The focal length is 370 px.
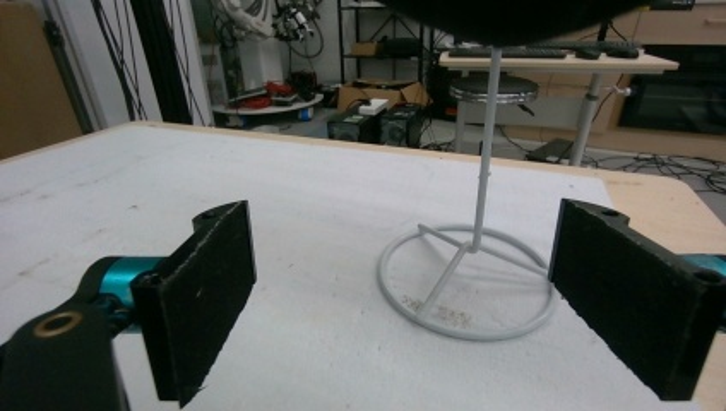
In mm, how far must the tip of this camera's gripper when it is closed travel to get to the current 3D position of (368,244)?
222

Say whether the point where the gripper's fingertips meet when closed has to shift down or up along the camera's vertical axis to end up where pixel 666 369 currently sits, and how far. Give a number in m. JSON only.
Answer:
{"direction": "down", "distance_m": 0.022}

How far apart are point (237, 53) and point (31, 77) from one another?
1.712 metres

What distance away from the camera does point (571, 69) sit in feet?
4.443

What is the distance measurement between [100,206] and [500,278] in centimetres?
42.0

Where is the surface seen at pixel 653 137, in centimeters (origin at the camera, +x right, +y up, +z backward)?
(178.1, 41.2, -226.2)

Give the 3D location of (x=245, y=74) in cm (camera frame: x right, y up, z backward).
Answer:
(-101.1, 113.0, -321.1)

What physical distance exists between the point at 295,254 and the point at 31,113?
6.599ft

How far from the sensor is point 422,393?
0.667 feet

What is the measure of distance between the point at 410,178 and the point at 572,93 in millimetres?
2242

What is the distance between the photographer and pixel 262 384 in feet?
0.689

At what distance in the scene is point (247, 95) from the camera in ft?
10.079

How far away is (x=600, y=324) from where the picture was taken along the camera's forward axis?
3.23 inches

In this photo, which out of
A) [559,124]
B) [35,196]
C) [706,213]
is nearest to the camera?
[706,213]

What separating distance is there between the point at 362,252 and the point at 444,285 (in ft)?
0.273

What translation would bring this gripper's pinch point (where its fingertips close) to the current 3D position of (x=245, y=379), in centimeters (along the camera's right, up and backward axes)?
(-7.6, -9.4, -10.1)

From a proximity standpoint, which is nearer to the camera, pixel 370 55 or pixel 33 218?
pixel 33 218

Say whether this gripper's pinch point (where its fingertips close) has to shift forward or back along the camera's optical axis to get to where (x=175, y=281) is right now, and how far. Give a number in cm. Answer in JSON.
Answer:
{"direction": "back", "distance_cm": 4.8}

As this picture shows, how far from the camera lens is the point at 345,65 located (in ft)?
11.403

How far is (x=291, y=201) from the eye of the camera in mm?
409

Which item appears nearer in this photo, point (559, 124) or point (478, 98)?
point (478, 98)

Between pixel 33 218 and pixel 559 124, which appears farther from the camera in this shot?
pixel 559 124

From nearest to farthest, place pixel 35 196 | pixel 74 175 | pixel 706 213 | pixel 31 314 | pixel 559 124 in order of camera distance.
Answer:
pixel 31 314 → pixel 706 213 → pixel 35 196 → pixel 74 175 → pixel 559 124

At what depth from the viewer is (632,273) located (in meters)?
0.073

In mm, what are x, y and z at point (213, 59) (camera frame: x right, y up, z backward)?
(-1216, 1188, -3014)

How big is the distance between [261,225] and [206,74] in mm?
3027

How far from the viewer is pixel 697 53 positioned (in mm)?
2113
